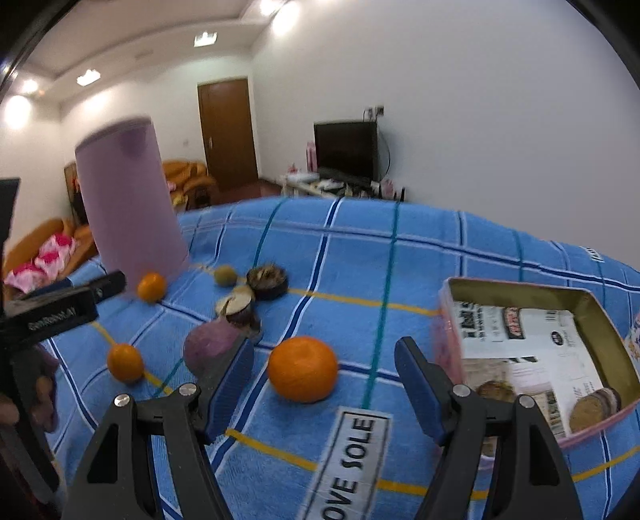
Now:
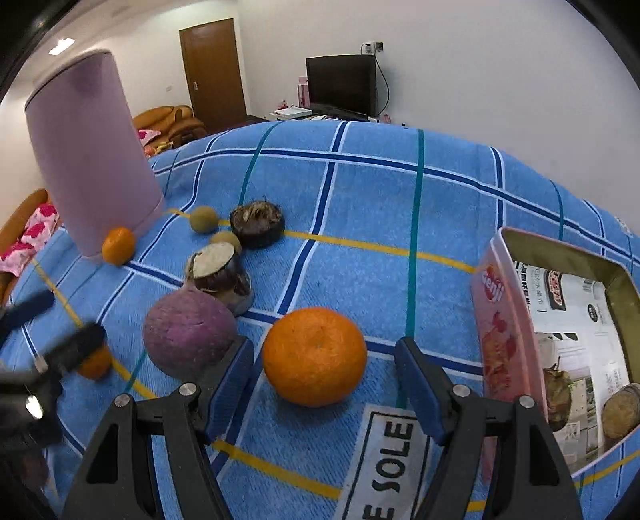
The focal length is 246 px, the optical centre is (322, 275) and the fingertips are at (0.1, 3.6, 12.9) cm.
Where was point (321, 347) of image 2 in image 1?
[306, 358]
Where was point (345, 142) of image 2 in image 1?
[336, 218]
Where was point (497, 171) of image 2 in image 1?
[460, 231]
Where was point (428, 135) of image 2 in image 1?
[403, 208]
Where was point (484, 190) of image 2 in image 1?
[446, 249]
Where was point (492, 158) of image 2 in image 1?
[456, 221]
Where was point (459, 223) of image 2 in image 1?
[425, 278]
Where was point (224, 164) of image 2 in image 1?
[242, 232]
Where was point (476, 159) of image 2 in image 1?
[442, 224]
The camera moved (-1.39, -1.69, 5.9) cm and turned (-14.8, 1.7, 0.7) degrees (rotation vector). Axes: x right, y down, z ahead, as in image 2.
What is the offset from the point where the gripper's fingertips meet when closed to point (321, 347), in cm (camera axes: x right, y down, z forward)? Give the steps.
Same point in image 1: (306, 358)
Lens distortion: small
With the camera's turn undone = (306, 358) rotated by (14.8, -1.7, -0.7) degrees = (300, 292)
Disparity in y = 292 - 347 = -55 px
Pixels from centre = 292 - 275 = 17 px
Depth = (focal length * move down - pixels from centre * move ahead) / disparity = (246 * (-1.69) - 17 * 5.9) / (-55) = (-415.74 - 100.3) / (-55) = -516.04 / (-55) = 9.4 cm
Right of the camera = (x - centre x) * depth / focal length = (321 - 322) * 9.4 / 246 = 0.0 cm
Down from the camera = (y - centre y) * depth / focal length = (347 - 275) * 9.4 / 246 = 2.8 cm
Offset = (right, down, depth) - fingertips = (0.0, 2.8, 9.4) - (0.1, 3.6, 12.9) = (-0.1, -0.8, -3.5) cm
Between the fingers? maybe
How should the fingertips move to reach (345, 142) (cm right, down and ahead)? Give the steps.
Same point in image 1: (336, 218)
Lens distortion: too large to triangulate
Estimated depth ≈ 20.4 cm
Right of the camera ≈ 2.1 cm
Down from the camera ≈ -12.4 cm
Offset = (right, down, depth) - fingertips = (2.1, -12.4, 20.4) - (0.1, 3.6, 12.9) = (2.0, -16.0, 7.5) cm
Between the fingers? no
